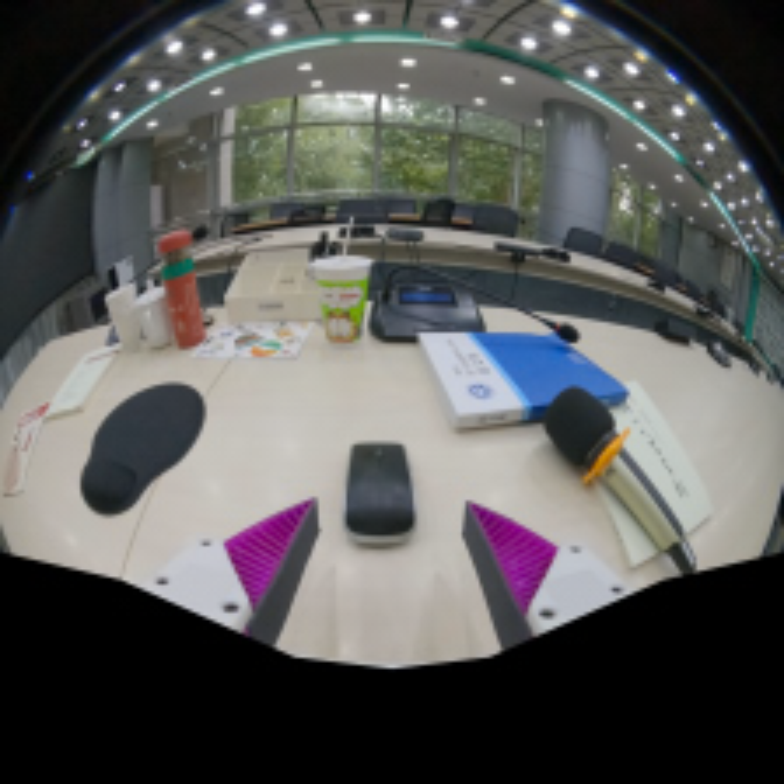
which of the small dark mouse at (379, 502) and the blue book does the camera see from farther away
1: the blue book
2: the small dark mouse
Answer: 1
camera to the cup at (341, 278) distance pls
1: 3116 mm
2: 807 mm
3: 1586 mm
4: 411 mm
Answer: 4
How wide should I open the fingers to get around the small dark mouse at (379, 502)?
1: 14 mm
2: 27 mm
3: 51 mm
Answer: 3
